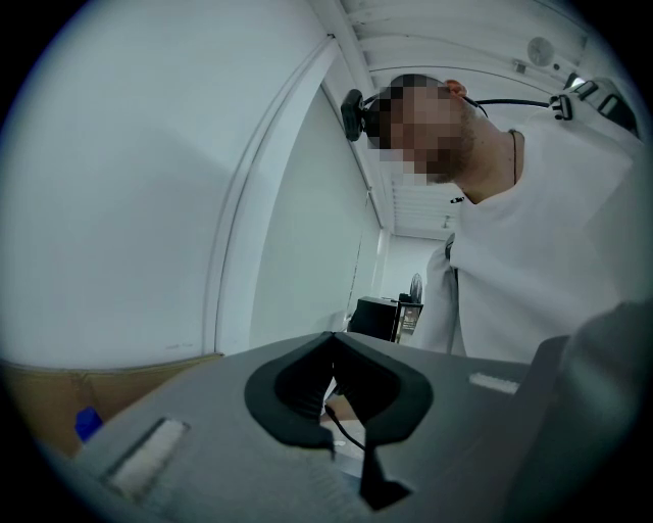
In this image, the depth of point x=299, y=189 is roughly 85 cm.
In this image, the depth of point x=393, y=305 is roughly 138 cm.
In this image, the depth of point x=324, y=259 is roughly 127 cm.
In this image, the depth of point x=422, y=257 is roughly 410 cm.
